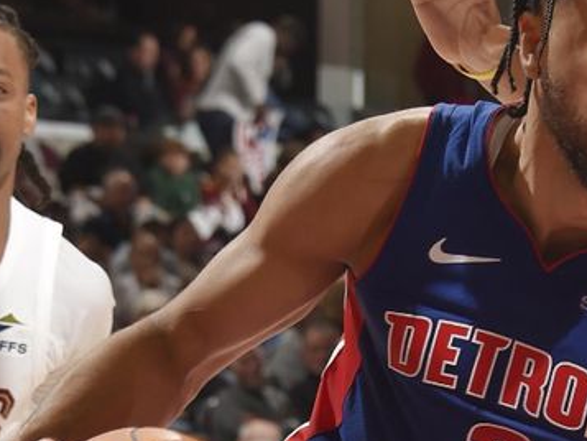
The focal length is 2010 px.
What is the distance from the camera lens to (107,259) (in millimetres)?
10130

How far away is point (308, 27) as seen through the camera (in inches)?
676

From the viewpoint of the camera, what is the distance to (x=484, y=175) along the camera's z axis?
2804mm

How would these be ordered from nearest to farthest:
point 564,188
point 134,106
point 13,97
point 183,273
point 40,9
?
1. point 564,188
2. point 13,97
3. point 183,273
4. point 134,106
5. point 40,9

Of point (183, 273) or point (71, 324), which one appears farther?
point (183, 273)

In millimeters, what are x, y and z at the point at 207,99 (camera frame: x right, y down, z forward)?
(-546, -772, 12895)

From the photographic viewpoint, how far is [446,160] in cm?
283

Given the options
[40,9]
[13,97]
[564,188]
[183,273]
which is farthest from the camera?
[40,9]

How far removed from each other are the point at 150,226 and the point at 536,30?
7556mm

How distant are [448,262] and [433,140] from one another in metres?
0.18

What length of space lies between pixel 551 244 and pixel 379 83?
14786 mm

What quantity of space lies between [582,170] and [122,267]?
740cm

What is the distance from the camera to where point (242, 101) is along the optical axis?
1298 cm

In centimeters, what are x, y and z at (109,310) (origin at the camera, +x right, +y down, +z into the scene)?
(-40, 19, 440)

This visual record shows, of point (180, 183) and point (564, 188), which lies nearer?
point (564, 188)

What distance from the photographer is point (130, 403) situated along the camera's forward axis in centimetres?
290

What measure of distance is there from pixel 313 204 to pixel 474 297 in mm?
262

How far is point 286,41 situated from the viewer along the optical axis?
551 inches

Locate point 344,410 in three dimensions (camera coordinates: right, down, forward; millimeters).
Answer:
(74, 276, 2940)

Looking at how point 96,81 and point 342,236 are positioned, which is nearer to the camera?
point 342,236

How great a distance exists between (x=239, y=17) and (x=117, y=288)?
26.0 ft

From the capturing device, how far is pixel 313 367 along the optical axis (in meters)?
9.06

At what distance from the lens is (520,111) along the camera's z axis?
9.43ft
